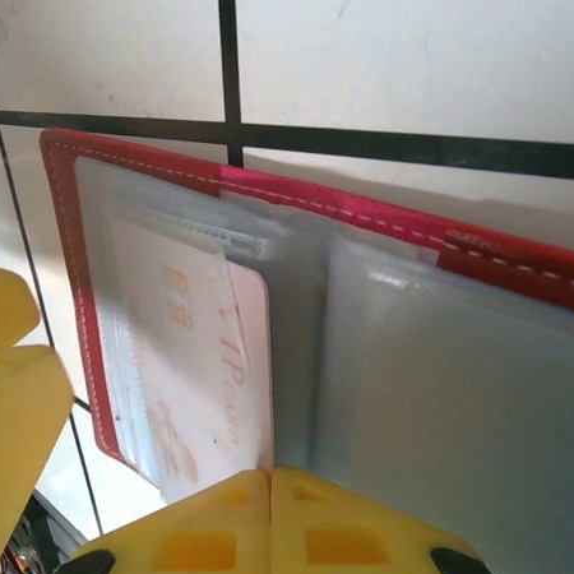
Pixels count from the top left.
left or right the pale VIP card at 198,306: Left
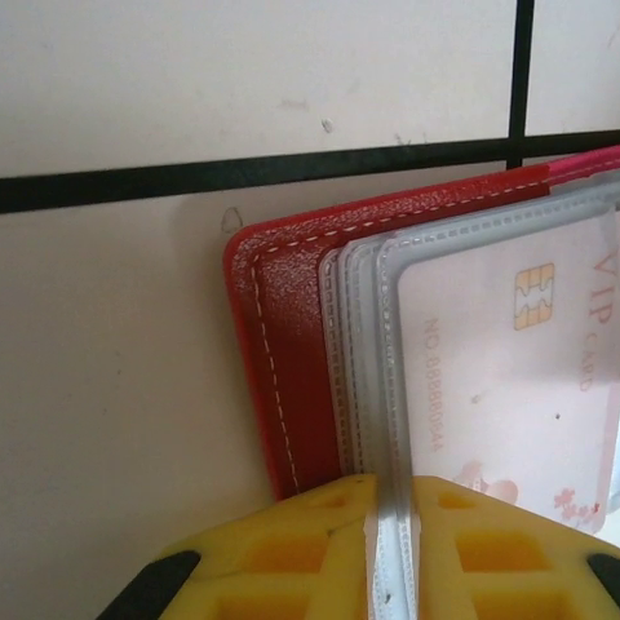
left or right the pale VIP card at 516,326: Right
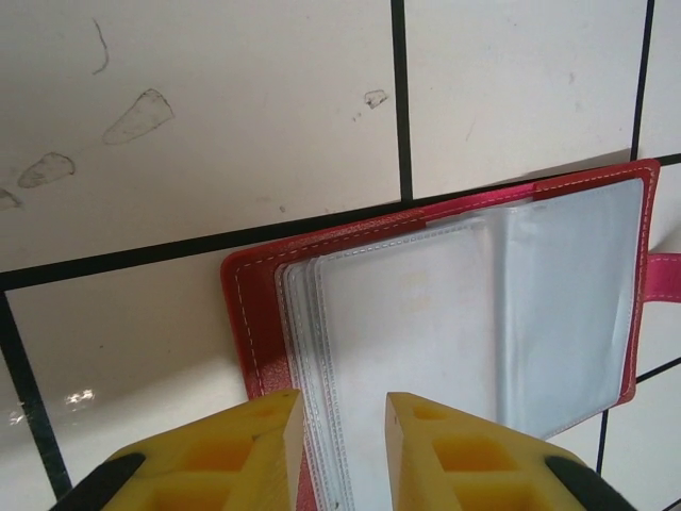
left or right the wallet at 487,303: Right
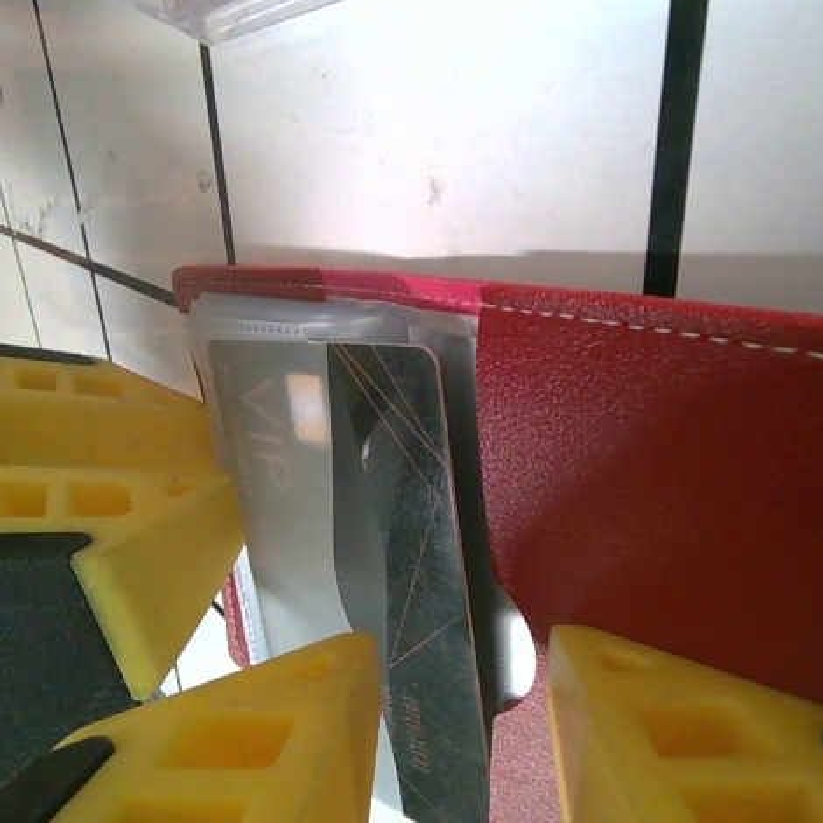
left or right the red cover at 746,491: Right
